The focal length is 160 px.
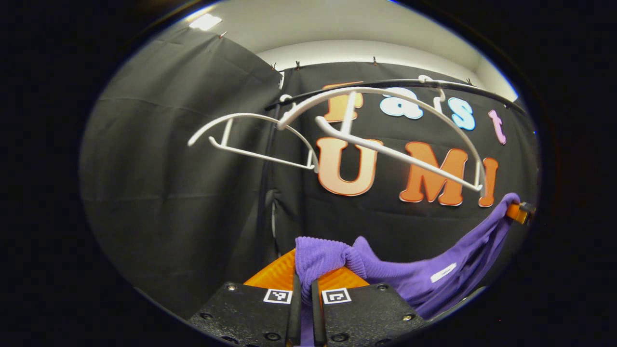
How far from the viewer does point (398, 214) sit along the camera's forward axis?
24.96 inches

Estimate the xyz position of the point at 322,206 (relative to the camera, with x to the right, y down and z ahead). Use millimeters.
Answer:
(77, 183, 802)

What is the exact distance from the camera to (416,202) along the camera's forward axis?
59.9 centimetres

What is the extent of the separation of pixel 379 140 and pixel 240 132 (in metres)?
0.667

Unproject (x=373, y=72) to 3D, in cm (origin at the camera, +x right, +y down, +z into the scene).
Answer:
(39.3, -70.7, 66.2)

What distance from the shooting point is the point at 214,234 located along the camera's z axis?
563 millimetres

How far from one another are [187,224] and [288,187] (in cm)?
59.3

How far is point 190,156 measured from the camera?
470mm

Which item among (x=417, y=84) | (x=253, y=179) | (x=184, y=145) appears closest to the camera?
(x=417, y=84)

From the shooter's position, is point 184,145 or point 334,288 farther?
point 184,145

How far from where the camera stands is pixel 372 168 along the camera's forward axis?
682mm

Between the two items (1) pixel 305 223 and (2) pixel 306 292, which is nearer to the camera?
(2) pixel 306 292

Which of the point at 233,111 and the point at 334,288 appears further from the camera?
the point at 233,111

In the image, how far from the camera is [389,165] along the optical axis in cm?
67.3

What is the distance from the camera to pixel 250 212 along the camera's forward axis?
0.772m

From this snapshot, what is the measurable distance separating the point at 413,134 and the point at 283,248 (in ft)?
3.411

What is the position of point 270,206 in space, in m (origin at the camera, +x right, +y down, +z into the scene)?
(-0.222, 0.203, 0.887)

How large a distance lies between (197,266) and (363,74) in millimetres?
1434

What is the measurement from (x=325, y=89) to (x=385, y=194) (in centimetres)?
60.6

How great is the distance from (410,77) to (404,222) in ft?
3.060

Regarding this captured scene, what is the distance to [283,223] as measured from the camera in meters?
0.895

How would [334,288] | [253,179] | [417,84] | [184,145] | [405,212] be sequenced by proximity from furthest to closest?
1. [253,179]
2. [405,212]
3. [184,145]
4. [417,84]
5. [334,288]

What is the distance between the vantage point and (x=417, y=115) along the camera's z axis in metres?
0.559
